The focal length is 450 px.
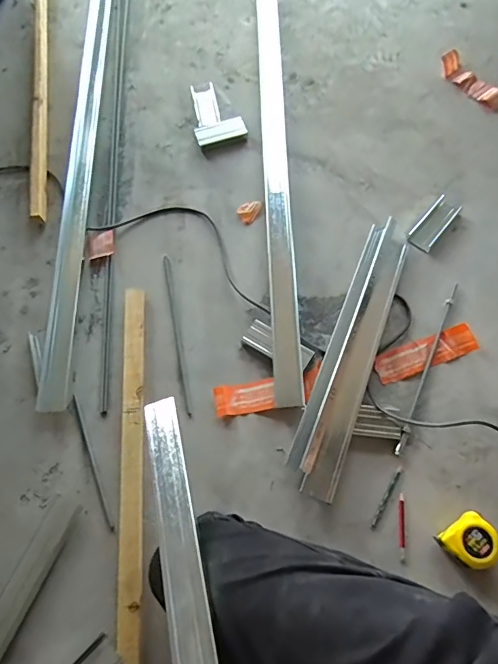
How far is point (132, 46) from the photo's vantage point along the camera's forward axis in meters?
1.055

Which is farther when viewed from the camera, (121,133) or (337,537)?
(121,133)

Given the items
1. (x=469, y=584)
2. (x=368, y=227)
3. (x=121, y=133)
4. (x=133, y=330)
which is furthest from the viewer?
(x=121, y=133)

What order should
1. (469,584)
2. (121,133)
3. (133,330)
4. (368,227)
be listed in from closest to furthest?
(469,584) → (133,330) → (368,227) → (121,133)

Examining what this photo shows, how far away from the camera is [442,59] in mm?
985

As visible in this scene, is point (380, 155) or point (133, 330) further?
point (380, 155)

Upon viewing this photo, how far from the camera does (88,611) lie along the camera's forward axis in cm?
64.1

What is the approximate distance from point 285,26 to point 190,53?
23.0 cm

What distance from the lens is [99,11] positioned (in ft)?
3.554

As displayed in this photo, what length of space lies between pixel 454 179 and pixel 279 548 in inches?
30.46

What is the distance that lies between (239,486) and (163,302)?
0.355m

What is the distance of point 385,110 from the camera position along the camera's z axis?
3.194 feet

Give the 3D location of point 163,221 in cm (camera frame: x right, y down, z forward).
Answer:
(-17.0, -22.0, 88.8)

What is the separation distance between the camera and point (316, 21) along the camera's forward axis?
105.8 centimetres

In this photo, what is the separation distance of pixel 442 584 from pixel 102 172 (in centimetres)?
95.3

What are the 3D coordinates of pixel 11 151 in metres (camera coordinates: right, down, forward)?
(-0.509, -0.388, 0.957)

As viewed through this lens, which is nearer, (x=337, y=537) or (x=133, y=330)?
(x=337, y=537)

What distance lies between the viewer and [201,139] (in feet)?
3.099

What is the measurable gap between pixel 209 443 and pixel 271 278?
0.314m

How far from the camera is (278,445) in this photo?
0.734 metres

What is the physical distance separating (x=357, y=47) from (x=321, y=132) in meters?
0.260

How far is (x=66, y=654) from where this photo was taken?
2.048 ft

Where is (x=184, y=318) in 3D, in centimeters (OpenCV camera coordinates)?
(-11.9, -2.4, 82.2)
